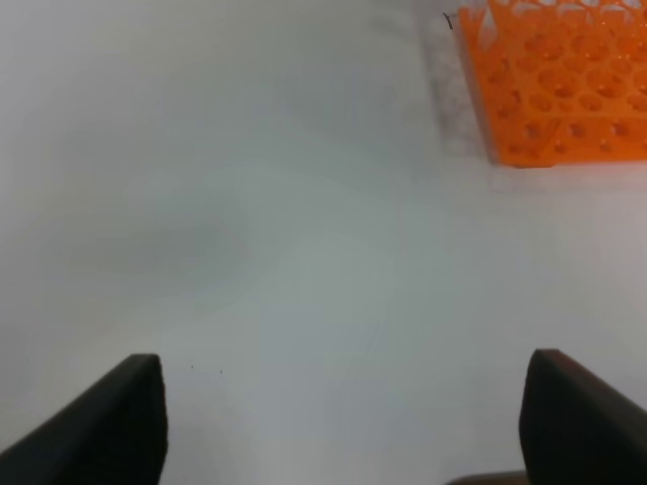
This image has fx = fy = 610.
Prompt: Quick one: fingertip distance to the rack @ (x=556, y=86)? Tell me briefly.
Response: About 35.9 cm from the rack @ (x=556, y=86).

